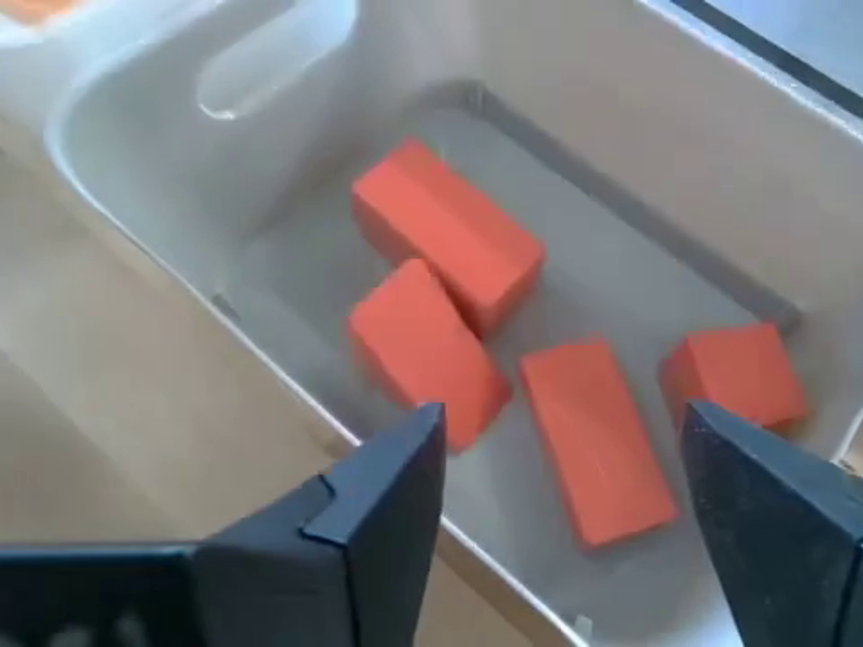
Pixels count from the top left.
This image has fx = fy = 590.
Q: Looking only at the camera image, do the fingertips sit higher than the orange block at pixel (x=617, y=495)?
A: yes
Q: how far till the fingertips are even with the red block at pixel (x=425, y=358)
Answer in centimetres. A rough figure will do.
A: ~6 cm
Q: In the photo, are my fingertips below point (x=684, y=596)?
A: no
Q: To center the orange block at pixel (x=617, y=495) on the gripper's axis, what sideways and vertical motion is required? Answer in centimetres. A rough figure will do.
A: right 2 cm, down 5 cm
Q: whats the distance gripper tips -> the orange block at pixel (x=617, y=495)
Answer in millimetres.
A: ~70 mm
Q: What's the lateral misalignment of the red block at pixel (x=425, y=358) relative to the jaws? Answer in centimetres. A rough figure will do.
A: left 4 cm
